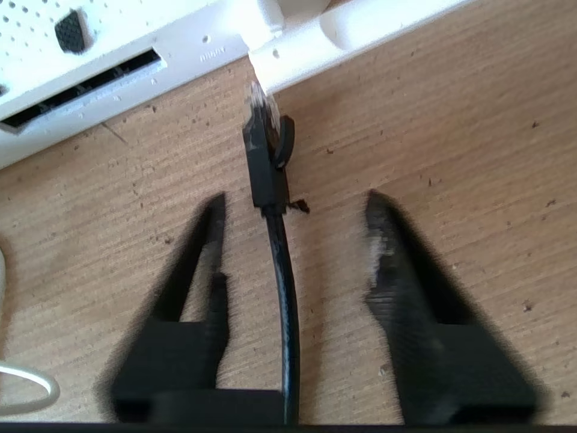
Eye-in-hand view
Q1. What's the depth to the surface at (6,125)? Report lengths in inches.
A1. Its depth is about 4.6 in.

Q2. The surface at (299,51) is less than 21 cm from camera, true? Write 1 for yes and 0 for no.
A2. 1

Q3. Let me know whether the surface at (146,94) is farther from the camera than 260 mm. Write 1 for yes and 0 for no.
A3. 0

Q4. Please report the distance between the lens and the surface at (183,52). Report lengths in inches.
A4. 4.6 in.

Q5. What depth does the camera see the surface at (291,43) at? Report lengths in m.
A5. Its depth is about 0.102 m.

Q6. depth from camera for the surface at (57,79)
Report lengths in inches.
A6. Approximately 4.0 in.

